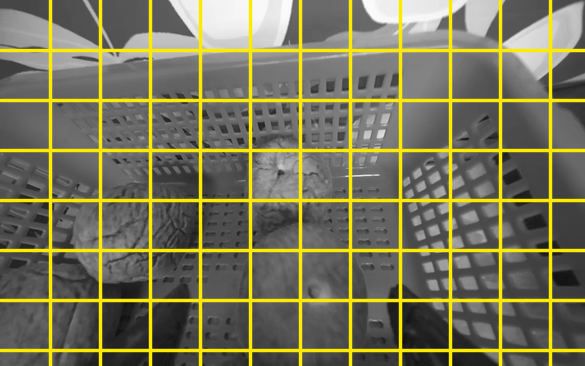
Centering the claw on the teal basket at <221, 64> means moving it 4 cm left and 9 cm up.
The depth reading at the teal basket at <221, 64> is 13 cm.
